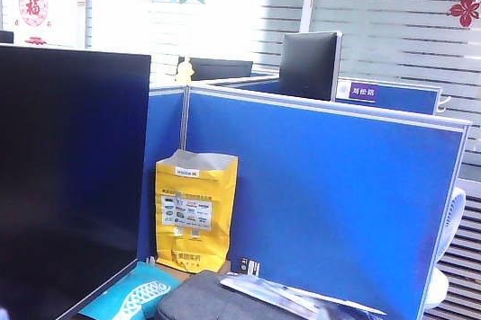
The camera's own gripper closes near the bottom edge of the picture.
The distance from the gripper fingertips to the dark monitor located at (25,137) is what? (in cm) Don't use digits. thirty-nine centimetres
